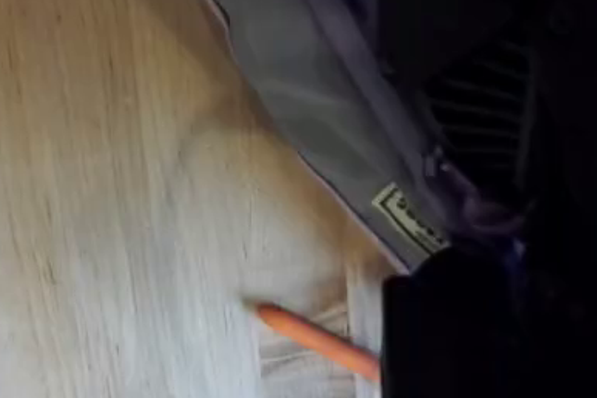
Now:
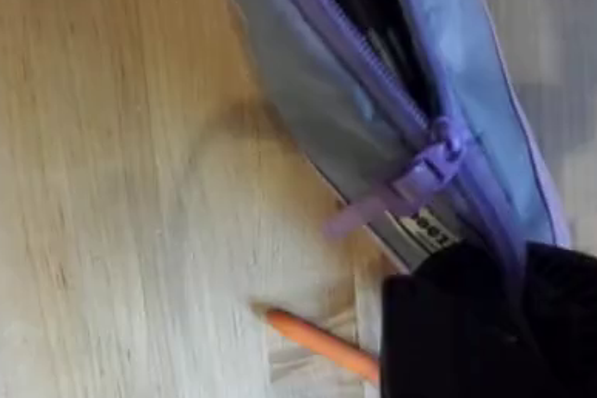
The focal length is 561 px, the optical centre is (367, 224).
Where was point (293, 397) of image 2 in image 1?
[284, 392]
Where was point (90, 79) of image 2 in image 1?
[77, 70]
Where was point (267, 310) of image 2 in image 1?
[258, 305]
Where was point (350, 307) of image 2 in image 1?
[342, 302]
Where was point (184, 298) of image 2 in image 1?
[174, 293]
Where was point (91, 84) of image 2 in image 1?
[79, 75]
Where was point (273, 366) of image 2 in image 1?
[264, 361]
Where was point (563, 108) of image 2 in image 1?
hidden
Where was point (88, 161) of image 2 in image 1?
[76, 153]
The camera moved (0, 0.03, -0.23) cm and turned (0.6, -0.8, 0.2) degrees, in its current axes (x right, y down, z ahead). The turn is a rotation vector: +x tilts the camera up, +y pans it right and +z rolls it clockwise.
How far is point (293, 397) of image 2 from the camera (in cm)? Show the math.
Match in image 1: (284, 392)
Lens distortion: small
With the camera's turn undone = (284, 392) rotated by (-0.6, 0.8, -0.2) degrees = (292, 398)
Shift in x = 292 - 293 = -1 px, too small to triangulate
Depth ~ 28.0 cm
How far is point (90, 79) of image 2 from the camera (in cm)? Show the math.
Match in image 1: (77, 70)
Lens distortion: small
With the camera's turn undone = (77, 70) rotated by (-0.6, 0.8, -0.2) degrees = (87, 78)
Shift in x = 87 - 90 = -3 px, too small to triangulate
Depth ~ 27.0 cm
